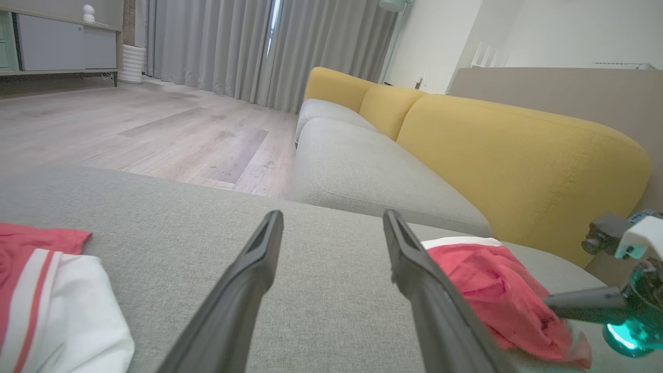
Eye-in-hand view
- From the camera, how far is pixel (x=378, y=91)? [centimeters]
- Roughly 220.1 centimeters.
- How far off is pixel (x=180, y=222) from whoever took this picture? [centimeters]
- Approximately 28.8 centimeters.
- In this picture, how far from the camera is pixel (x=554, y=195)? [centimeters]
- Roughly 63.2 centimeters from the viewpoint.
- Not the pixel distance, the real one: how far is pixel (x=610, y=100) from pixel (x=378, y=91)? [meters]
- Somewhere around 1.623 meters.
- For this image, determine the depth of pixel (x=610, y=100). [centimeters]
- Maybe 78.4 centimeters.
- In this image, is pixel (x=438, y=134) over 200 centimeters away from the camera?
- Nope
